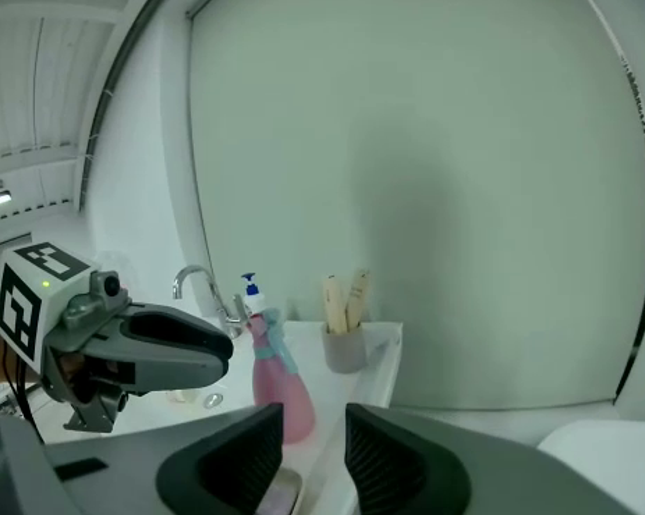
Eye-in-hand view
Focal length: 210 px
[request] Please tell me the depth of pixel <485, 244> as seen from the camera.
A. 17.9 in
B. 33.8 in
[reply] A
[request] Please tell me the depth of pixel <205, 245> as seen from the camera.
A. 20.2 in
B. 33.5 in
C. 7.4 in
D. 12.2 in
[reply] B
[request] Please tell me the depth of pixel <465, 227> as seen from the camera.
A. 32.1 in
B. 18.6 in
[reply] B
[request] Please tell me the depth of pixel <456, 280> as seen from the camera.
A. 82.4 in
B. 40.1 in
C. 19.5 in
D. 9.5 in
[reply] C
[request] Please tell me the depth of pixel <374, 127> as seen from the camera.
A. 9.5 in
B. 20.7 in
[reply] B
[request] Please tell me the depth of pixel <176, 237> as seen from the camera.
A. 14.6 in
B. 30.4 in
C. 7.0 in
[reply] B
